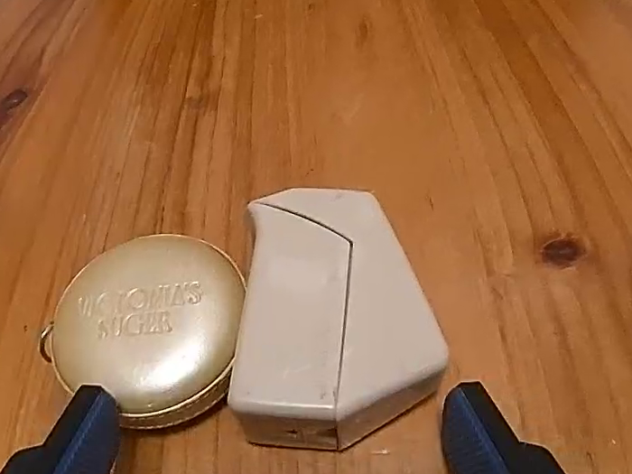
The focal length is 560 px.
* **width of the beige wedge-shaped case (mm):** 44
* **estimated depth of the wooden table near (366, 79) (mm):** 213
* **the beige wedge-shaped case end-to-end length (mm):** 64
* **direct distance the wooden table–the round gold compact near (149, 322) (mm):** 134
